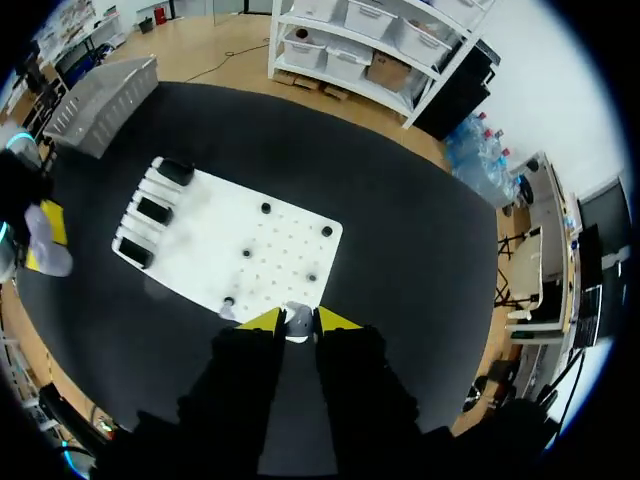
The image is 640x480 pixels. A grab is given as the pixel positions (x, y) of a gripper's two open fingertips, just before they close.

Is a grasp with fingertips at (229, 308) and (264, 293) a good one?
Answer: No

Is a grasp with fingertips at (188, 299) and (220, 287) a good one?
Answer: No

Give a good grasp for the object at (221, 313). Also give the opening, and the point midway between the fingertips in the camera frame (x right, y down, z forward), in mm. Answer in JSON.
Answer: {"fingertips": [[215, 311], [244, 303]], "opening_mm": 36, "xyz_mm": [-87, 83, 216]}

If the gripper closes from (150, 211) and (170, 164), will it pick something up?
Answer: No

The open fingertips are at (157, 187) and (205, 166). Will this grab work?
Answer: Yes

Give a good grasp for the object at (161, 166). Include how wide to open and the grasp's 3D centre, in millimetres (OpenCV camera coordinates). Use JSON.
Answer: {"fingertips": [[169, 190], [188, 161]], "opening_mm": 48, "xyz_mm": [-173, -78, 240]}

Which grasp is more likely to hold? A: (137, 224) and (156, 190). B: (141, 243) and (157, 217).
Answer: A

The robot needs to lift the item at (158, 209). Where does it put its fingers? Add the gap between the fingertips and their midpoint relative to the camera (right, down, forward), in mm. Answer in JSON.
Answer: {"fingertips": [[153, 229], [166, 200]], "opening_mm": 42, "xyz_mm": [-191, -24, 226]}

